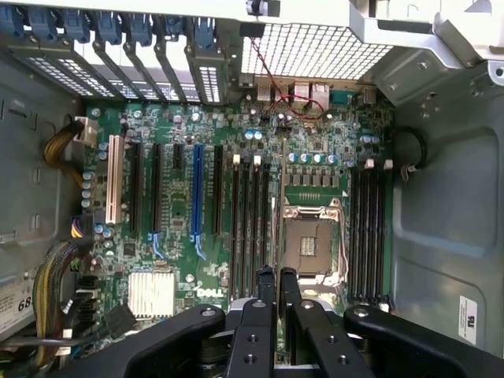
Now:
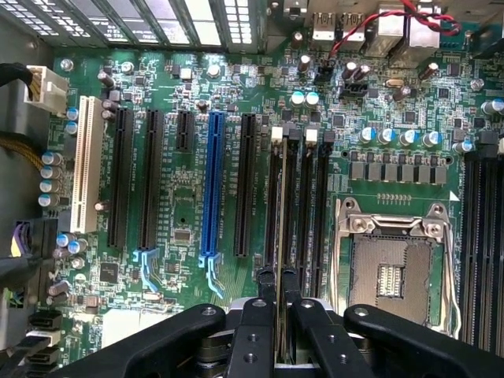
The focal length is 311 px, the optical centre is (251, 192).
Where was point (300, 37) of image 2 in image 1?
[249, 98]
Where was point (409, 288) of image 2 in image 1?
[319, 250]
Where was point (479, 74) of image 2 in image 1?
[358, 119]
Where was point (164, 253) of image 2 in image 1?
[166, 235]
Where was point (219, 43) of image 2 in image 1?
[198, 100]
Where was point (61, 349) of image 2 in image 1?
[98, 301]
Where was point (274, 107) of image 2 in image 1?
[234, 140]
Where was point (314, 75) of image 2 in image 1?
[259, 120]
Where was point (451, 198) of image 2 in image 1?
[343, 195]
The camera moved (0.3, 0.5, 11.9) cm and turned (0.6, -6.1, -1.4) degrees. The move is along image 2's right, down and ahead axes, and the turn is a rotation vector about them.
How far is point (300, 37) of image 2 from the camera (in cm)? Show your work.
In image 1: (249, 98)
Lens distortion: small
Corrected for the turn = (249, 98) rotated by (-0.6, 6.1, 1.4) degrees = (284, 101)
Disparity in y = 101 − 37 = 64 px
Pixels from centre = 101 − 192 = -91 px
Depth = (focal length × move down − pixels from centre × move ahead) ÷ disparity = (311 × 0.5 − (-91) × 11.9) ÷ 64 = (155.5 − (-1082.9)) ÷ 64 = 1238.4 ÷ 64 = 19.4 cm
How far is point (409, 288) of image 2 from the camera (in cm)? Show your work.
In image 1: (319, 250)
Lens distortion: small
Corrected for the turn = (319, 250) rotated by (-0.6, 6.1, 1.4) degrees = (353, 257)
Disparity in x = 353 − 409 = -56 px
Pixels from centre = 353 − 251 = 102 px
Depth = (focal length × move right − pixels from centre × move ahead) ÷ disparity = (311 × 0.3 − 102 × 11.9) ÷ (-56) = (93.3 − 1213.8) ÷ (-56) = -1120.5 ÷ (-56) = 20.0 cm
